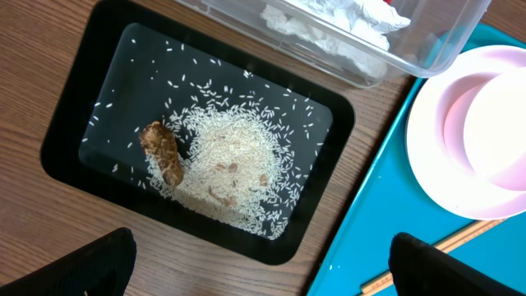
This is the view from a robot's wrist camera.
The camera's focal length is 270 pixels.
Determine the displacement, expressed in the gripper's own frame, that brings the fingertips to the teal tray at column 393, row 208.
151 millimeters to the right / 126 millimeters down / 177 millimeters forward
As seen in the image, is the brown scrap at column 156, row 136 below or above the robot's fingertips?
above
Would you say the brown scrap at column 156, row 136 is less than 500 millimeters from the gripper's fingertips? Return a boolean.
true
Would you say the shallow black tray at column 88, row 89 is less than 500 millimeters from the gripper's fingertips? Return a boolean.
true
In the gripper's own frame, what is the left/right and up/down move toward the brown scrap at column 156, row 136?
108 millimeters to the left / 35 millimeters down
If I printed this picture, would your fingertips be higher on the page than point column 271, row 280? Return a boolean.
true
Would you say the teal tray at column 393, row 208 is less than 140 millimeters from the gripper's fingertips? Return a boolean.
false
